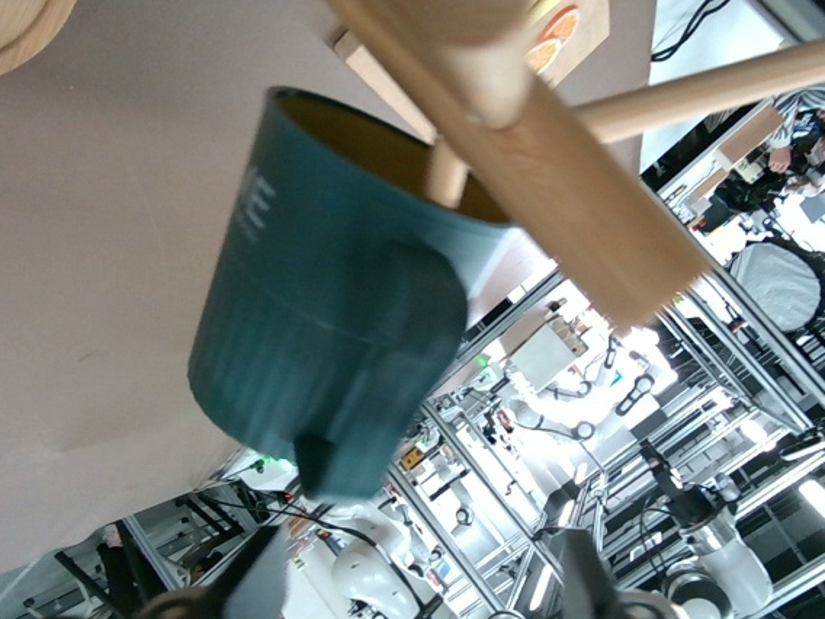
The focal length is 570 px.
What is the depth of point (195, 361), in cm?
18.2
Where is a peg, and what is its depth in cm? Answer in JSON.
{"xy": [449, 172], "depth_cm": 14.5}
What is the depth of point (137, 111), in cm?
34.7
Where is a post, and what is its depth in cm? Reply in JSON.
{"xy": [520, 143], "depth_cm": 11.8}
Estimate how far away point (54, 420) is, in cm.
57.9
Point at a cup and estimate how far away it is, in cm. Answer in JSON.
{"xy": [317, 289], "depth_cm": 14.8}
